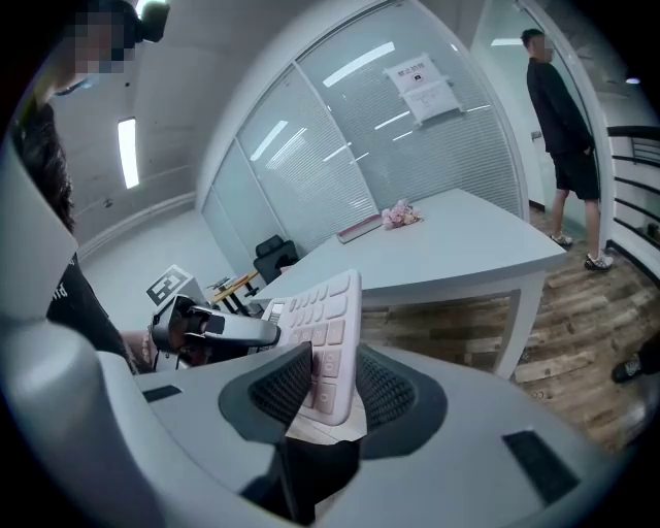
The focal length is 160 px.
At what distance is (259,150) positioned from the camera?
1.394 metres

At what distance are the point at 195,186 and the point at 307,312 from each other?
3.945m

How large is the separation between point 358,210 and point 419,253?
1.030 m

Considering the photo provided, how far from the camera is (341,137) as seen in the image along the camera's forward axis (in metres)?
1.021

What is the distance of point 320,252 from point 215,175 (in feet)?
8.100

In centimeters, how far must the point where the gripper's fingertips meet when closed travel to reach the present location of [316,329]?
1.5

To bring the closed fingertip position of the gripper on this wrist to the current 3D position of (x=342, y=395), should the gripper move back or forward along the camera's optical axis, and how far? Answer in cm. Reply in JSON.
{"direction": "back", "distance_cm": 2.1}

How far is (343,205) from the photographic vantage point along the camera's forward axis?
1.320m

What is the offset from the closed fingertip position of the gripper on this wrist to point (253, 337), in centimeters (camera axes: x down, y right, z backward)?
(1.6, -7.0, -2.7)

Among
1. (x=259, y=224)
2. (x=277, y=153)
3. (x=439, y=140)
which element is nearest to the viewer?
(x=439, y=140)

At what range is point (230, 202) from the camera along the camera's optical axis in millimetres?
2064

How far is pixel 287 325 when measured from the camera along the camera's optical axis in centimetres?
14.3

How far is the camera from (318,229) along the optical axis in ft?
5.182

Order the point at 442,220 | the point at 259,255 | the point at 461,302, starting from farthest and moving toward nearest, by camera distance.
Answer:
the point at 259,255 → the point at 461,302 → the point at 442,220

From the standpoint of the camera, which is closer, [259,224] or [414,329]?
[414,329]

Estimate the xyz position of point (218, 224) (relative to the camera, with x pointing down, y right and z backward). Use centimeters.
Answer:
(-81.4, -220.9, -255.8)

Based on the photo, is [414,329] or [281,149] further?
[281,149]

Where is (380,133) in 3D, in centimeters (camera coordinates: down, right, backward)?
(-96.7, 34.4, -90.4)

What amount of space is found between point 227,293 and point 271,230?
0.954 meters

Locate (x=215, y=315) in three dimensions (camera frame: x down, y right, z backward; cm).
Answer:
(5.0, -12.2, -13.5)

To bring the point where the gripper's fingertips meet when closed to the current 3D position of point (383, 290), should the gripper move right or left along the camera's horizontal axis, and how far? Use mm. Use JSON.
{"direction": "right", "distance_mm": 113}

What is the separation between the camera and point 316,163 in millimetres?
1227

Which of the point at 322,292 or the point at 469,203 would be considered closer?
the point at 322,292

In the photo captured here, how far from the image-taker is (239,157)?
1.554 metres

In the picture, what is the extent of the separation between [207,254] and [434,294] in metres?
3.850

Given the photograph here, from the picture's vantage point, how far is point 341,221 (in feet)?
4.616

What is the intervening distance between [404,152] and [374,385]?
1304 millimetres
